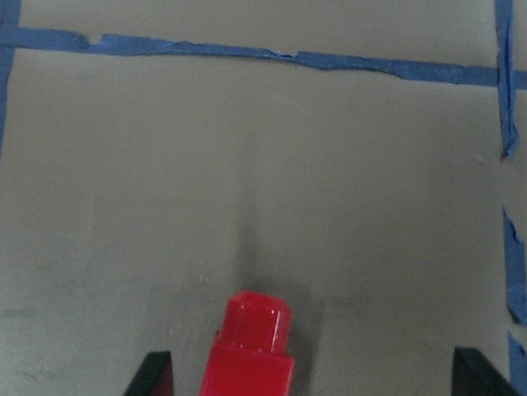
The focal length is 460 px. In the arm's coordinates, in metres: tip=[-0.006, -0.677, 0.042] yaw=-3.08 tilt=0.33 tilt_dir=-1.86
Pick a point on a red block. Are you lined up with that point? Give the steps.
Red block: at (244, 391)
Going straight down, the gripper lands at: (292, 345)
Gap right in the picture ≈ -0.022 m
Gap up in the picture ≈ -0.012 m
Picture right, in the arm's axes = (cos(yaw), sin(yaw)) = (cos(-3.08), sin(-3.08)) = (-0.998, -0.062)
Picture up, in the arm's axes = (-sin(yaw), cos(yaw)) = (0.062, -0.998)
Move = gap right × picture right + gap up × picture up = -0.022 × (-0.998, -0.062) + (-0.012) × (0.062, -0.998) = (0.021, 0.013) m
Target = tip + move = (-0.006, -0.677) + (0.021, 0.013) = (0.015, -0.664) m
Distance to move = √(0.021² + 0.013²) = 0.025 m
Lined up (within 0.02 m)? 0.025 ≥ 0.02, so no
